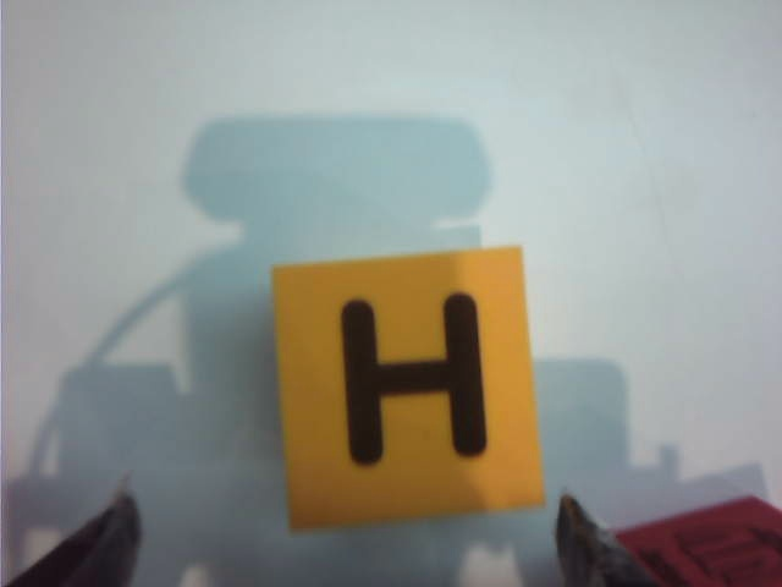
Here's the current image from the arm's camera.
<question>For my lab report, what is the width of the yellow block?</question>
<answer>Around 1.9 in across.</answer>
